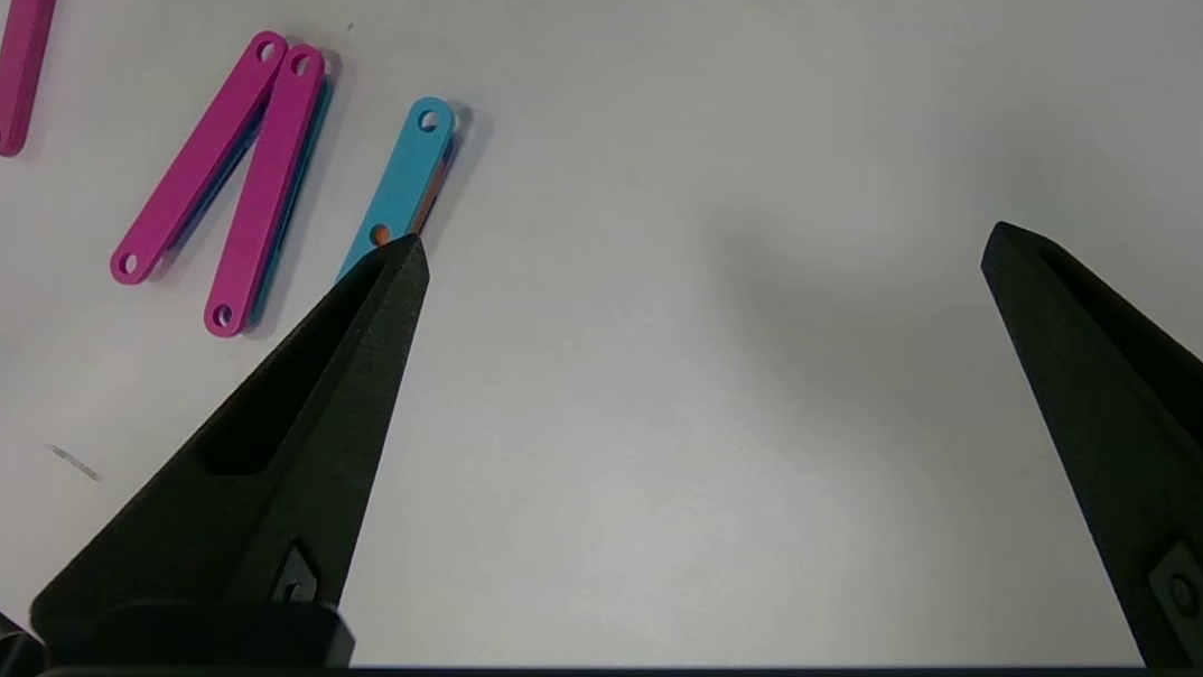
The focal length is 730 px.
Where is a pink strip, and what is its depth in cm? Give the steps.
Position in the image: (203, 157)
Edges: (122, 282), (281, 37)
Apparent size = sqrt((281 - 122)^2 + (282 - 37)^2) = 292 px
Actual size: about 12.9 cm
Depth = focal length * actual size / apparent size = 730 * 12.9 / 292 = 32.2 cm
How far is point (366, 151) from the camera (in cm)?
31.3
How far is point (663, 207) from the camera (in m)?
0.280
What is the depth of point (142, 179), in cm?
33.9
